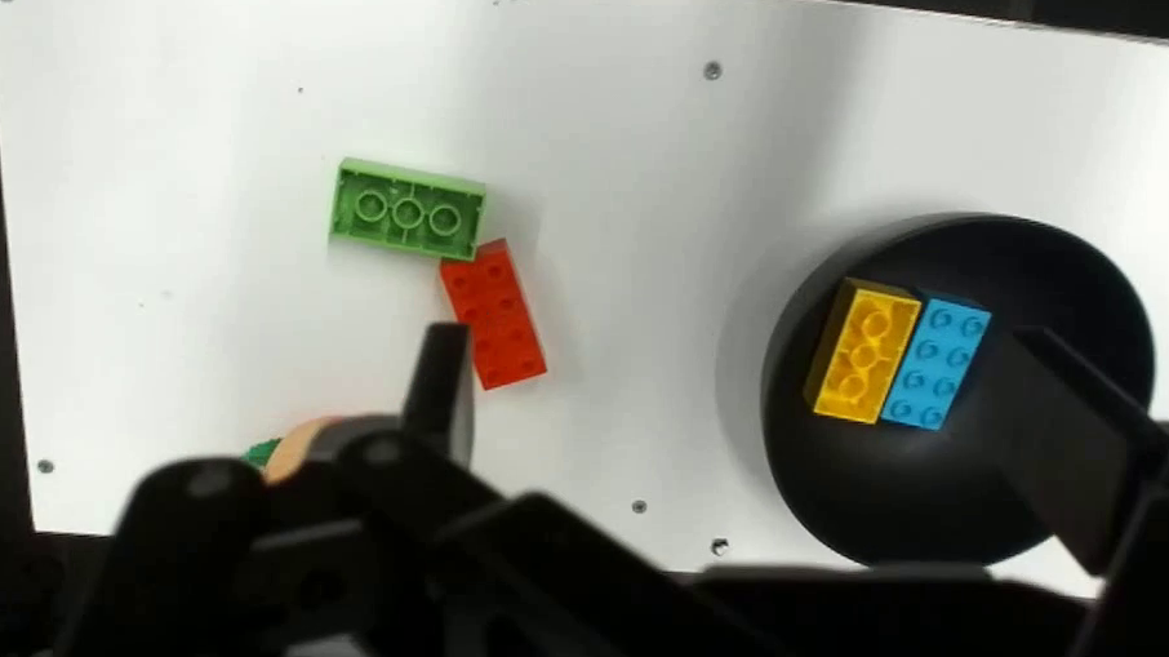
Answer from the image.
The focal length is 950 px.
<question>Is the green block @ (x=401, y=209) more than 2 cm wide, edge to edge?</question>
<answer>yes</answer>
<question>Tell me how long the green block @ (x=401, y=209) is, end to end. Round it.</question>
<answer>about 6 cm</answer>
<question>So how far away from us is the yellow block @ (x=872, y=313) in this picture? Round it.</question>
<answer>about 43 cm</answer>
